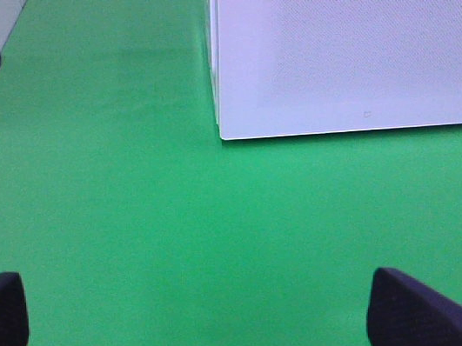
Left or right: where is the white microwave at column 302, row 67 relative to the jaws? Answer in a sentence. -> To line up with the white microwave, the gripper must shift right.
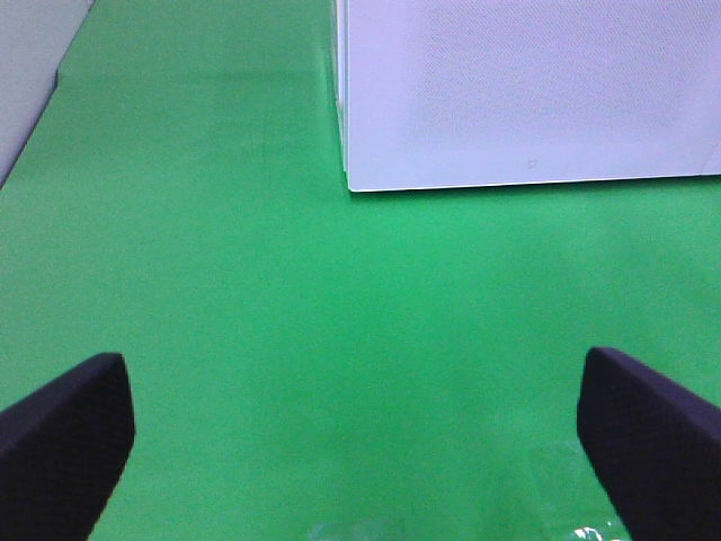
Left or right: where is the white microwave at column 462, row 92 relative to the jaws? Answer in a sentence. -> To line up with the white microwave, the gripper must shift right.
